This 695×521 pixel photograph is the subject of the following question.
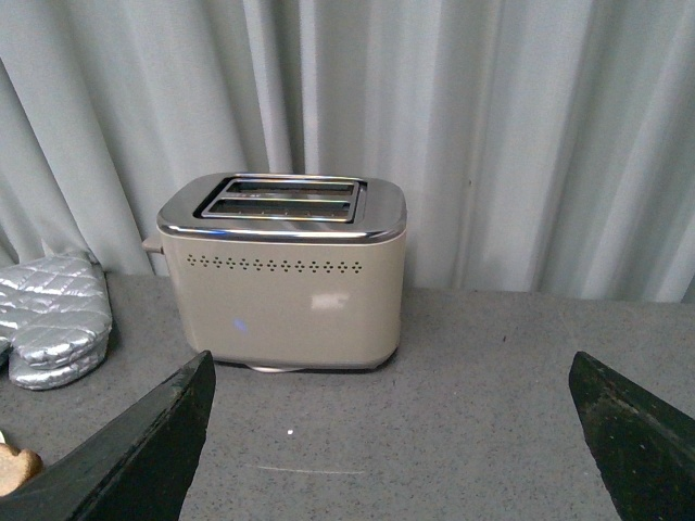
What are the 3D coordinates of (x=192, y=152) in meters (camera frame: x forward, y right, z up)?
(0.557, -0.201, 0.147)

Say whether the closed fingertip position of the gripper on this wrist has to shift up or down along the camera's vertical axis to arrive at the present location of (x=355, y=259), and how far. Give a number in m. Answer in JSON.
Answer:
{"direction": "up", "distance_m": 0.028}

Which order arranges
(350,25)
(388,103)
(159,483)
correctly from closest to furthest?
(159,483) < (350,25) < (388,103)

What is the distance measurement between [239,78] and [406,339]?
0.387 m

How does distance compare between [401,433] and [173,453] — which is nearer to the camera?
[173,453]

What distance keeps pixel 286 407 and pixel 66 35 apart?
51.3 centimetres

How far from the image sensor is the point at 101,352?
499 millimetres

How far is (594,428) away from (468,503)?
1.042 ft

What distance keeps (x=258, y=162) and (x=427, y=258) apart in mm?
277

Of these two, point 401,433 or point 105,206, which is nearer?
point 401,433

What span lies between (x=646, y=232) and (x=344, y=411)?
48.4cm

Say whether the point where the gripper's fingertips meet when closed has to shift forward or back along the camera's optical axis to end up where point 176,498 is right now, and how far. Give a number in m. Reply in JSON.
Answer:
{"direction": "back", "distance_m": 0.018}

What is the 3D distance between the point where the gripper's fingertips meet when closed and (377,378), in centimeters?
39.6

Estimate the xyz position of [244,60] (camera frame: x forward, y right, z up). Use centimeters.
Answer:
(52.5, -12.6, 25.1)

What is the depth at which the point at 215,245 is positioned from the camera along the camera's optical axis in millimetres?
403

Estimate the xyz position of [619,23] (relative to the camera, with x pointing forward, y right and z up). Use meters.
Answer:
(0.482, 0.305, 0.273)

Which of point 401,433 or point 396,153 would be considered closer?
point 401,433

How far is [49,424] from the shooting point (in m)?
0.433

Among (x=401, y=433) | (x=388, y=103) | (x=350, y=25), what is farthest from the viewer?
(x=388, y=103)

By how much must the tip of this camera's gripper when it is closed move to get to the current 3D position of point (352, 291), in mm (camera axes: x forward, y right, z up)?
(318, -4, -2)

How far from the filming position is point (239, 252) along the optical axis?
15.91 inches

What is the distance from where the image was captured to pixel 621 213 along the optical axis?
0.561 meters

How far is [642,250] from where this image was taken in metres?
0.607

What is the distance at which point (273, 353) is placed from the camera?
1.537 ft

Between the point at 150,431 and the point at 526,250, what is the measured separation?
1.990 feet

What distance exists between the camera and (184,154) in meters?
0.562

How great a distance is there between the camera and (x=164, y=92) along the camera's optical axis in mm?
520
